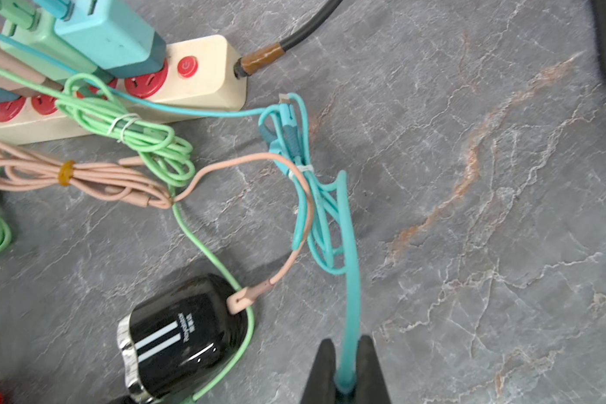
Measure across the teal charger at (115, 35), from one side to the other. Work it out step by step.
Real span ≈ 4.4 cm
Opposite edges: (95, 62), (134, 10)
Span in pixels = √((134 − 95)² + (62 − 10)²) = 65 px
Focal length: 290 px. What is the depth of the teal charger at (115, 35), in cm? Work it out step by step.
Distance from the camera = focal length × real span / span in pixels = 290 × 4.4 / 65 = 19.6 cm
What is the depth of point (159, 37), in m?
0.212
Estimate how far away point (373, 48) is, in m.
0.222
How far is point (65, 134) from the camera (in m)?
0.257
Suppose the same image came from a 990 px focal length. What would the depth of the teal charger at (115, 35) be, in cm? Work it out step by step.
Distance from the camera = focal length × real span / span in pixels = 990 × 4.4 / 65 = 67.0 cm
